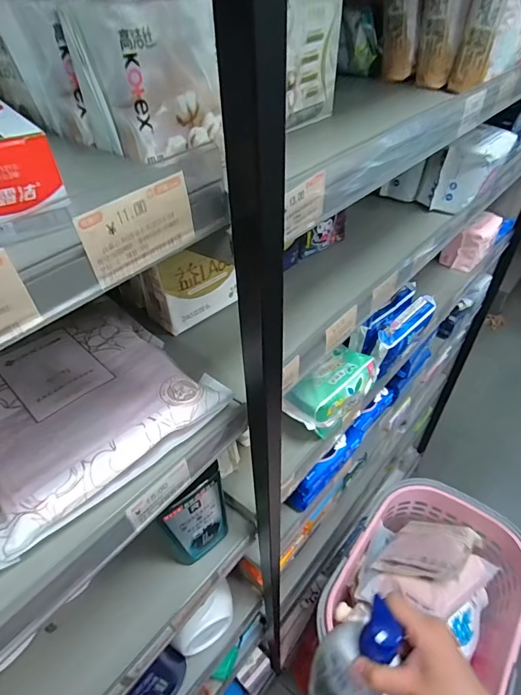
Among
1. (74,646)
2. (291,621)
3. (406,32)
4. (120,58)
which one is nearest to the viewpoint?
(120,58)

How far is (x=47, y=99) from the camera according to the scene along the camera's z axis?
0.29 metres

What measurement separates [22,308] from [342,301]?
1.049 feet

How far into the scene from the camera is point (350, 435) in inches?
26.76

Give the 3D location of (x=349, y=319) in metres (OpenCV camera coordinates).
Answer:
(0.092, -0.025, 0.418)

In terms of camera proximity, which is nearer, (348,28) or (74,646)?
(74,646)

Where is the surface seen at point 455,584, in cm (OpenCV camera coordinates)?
(32.6, 39.6, 61.6)

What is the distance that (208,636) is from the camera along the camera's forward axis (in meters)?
0.59

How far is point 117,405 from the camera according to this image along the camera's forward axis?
1.052 feet

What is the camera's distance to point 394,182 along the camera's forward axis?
24.38 inches

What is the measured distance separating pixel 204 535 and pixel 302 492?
226mm

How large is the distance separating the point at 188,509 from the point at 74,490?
0.486 ft

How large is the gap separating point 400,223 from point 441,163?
3.37 inches

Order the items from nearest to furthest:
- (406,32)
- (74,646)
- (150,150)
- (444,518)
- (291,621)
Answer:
(150,150), (74,646), (406,32), (444,518), (291,621)

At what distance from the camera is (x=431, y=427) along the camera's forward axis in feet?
4.79

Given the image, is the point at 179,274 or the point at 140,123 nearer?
the point at 140,123

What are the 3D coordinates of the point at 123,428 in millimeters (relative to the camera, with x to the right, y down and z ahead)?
(-99, 61, 303)

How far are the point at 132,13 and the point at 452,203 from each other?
18.86 inches

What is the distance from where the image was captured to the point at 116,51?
0.768 ft

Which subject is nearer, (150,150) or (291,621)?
(150,150)

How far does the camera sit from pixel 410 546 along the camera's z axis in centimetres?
71.9

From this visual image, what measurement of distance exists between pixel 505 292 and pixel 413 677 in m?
2.25

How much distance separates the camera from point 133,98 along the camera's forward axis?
0.25 m
